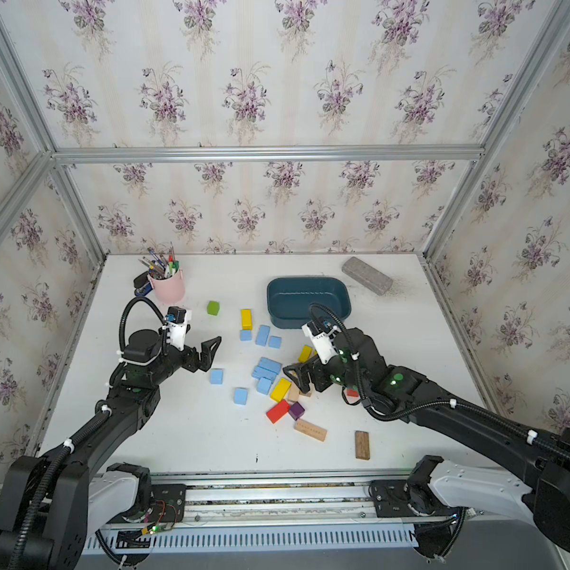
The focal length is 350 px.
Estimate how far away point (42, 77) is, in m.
0.819
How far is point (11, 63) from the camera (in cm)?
77.0
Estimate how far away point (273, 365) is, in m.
0.950
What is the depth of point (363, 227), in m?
1.199
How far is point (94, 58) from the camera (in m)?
0.799
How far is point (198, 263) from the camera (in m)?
1.226
